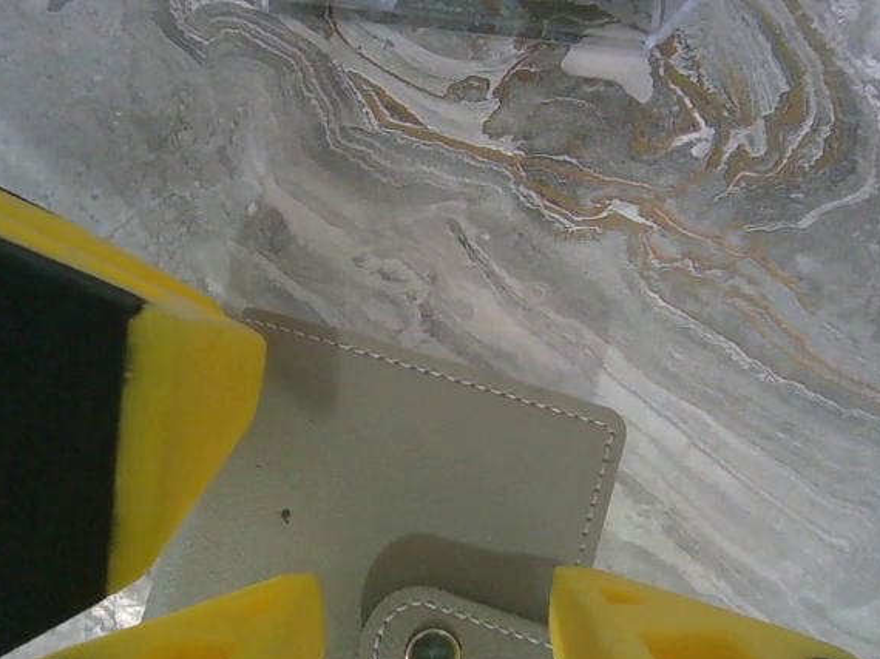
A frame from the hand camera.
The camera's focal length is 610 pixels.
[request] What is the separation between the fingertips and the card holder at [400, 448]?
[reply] 0.039 m
